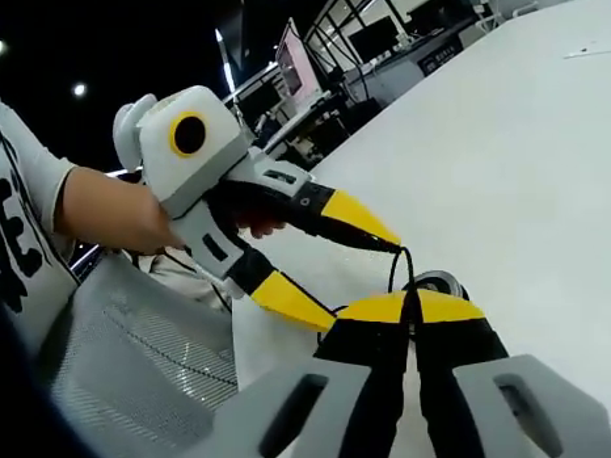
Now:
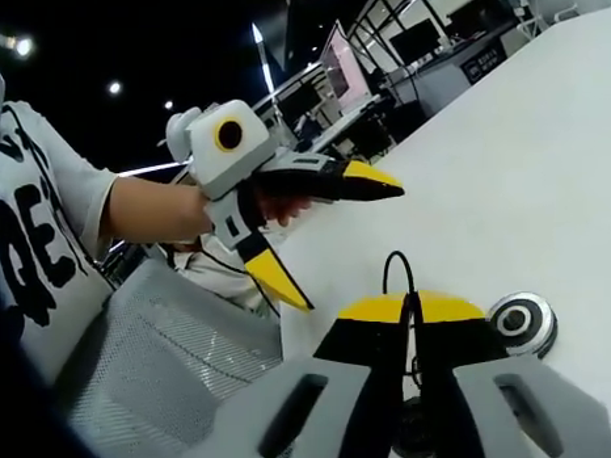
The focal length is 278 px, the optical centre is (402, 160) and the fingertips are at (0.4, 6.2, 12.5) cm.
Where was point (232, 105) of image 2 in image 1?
[193, 94]
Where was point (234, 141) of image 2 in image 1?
[195, 143]
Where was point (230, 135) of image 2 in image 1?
[189, 137]
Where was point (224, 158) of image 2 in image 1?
[184, 164]
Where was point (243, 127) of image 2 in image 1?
[206, 124]
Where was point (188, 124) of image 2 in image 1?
[138, 119]
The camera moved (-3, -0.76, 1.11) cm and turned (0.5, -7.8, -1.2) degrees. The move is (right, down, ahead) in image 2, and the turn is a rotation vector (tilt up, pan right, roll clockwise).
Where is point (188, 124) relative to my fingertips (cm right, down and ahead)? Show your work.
Same point in image 1: (138, 119)
Lens distortion: too large to triangulate
Depth ~ 18.8 cm
Right of the camera ~ -18.8 cm
Down from the camera ~ -3.2 cm
Offset = (right, down, depth) - fingertips = (-18.8, -3.2, 18.8) - (0.4, 6.2, 12.5) = (-19.2, -9.4, 6.3) cm
Between the fingers? no
